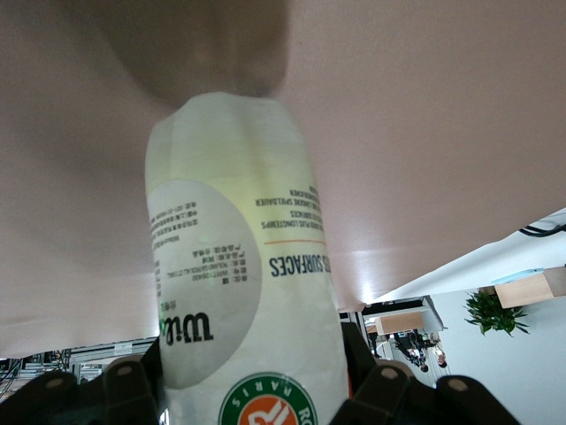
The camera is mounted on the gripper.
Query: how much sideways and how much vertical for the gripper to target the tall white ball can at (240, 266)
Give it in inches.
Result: 0.2 left, then 1.9 up
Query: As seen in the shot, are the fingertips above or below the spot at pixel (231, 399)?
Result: above
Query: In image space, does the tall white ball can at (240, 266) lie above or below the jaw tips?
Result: above
